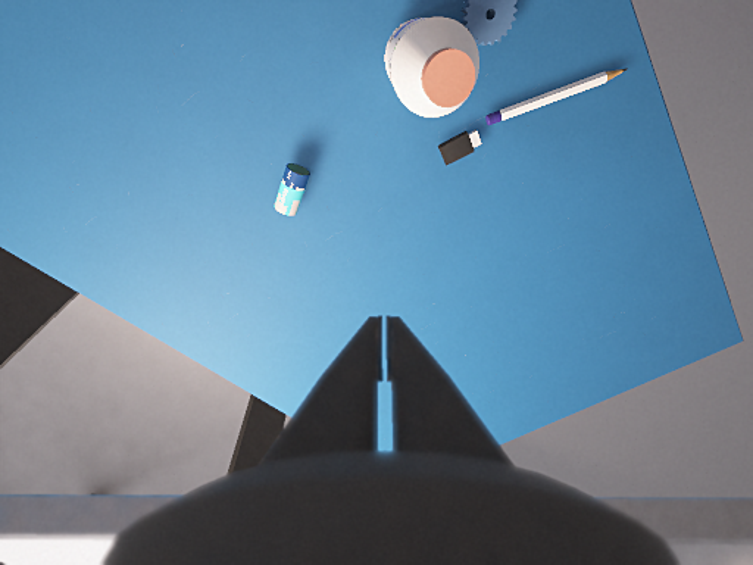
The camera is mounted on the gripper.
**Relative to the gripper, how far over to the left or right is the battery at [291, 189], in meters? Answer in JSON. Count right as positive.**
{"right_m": -0.095}

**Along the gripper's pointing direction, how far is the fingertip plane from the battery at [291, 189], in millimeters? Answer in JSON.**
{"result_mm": 296}

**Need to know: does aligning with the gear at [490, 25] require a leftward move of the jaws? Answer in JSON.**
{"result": false}

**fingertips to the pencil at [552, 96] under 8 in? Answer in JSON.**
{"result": false}

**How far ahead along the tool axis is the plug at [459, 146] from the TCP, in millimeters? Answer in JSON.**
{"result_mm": 319}

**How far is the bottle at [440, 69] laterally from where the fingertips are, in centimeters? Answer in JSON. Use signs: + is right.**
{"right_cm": 3.3}

